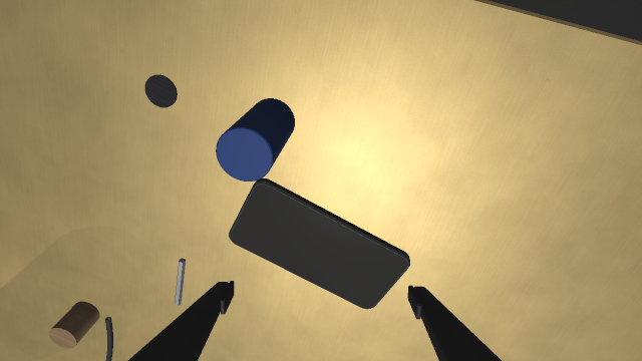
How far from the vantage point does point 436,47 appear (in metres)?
0.231

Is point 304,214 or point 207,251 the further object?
point 207,251

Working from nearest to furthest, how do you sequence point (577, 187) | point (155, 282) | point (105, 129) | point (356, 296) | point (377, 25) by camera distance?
1. point (377, 25)
2. point (577, 187)
3. point (105, 129)
4. point (356, 296)
5. point (155, 282)

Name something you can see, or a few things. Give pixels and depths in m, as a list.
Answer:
- phone (317, 245): 0.299 m
- cylinder (256, 140): 0.201 m
- coin (161, 90): 0.264 m

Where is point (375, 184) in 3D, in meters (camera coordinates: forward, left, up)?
(0.278, -0.041, -0.003)

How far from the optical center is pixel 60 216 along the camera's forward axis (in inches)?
13.01

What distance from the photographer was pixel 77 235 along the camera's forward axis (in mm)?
338

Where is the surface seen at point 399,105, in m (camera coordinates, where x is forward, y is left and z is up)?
(0.250, -0.053, 0.051)

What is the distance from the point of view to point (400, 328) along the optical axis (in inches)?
13.32

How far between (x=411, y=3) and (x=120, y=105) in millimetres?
217

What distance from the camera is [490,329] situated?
1.069 feet

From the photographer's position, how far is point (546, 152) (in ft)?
0.825

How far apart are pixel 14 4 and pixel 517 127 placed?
351 millimetres

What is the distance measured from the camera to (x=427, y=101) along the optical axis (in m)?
0.246

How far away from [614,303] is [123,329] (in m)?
0.456

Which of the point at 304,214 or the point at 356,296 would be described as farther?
the point at 356,296

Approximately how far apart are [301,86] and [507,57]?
13.1cm

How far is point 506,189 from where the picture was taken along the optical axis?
0.874 feet
